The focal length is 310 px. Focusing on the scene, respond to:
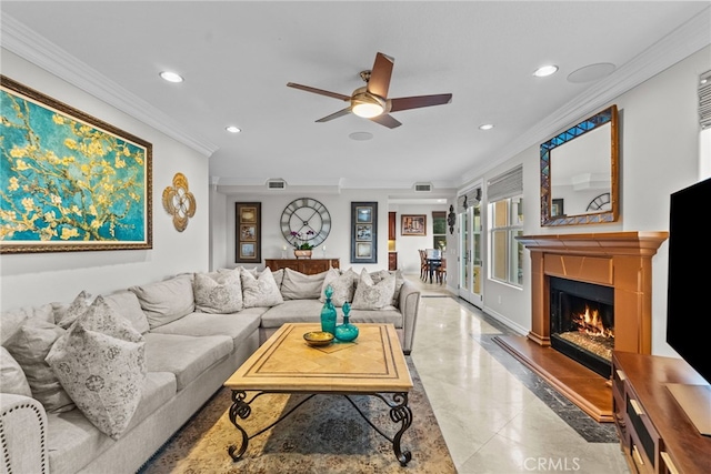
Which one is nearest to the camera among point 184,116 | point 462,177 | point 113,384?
point 113,384

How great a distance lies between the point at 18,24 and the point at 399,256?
998 cm

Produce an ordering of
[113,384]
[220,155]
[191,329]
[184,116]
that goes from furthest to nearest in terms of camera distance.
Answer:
[220,155], [184,116], [191,329], [113,384]

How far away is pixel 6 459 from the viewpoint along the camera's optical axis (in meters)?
1.05

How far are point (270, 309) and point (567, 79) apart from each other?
3555mm

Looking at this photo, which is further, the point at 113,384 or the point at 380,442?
the point at 380,442

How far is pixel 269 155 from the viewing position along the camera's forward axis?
15.9 ft

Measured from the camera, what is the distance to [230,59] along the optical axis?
2184 millimetres

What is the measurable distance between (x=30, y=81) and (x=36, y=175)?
0.62 meters

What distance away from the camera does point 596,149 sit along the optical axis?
108 inches

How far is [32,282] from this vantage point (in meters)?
2.06

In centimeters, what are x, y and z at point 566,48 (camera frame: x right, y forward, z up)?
(140, 204, 125)

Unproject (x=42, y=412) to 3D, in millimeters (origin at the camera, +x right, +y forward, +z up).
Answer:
(-1203, 1183, -675)

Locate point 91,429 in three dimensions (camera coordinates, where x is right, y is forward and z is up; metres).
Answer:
(-1.17, 1.36, -0.85)

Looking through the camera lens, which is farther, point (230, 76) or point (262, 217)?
point (262, 217)

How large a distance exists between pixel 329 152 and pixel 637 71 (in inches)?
133

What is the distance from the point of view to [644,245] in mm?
2121

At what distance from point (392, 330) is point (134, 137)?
119 inches

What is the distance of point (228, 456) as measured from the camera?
5.82 ft

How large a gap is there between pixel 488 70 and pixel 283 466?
9.68 feet

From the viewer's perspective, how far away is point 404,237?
11.0 meters

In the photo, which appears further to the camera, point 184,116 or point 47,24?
point 184,116

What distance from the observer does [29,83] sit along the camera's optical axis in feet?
6.69
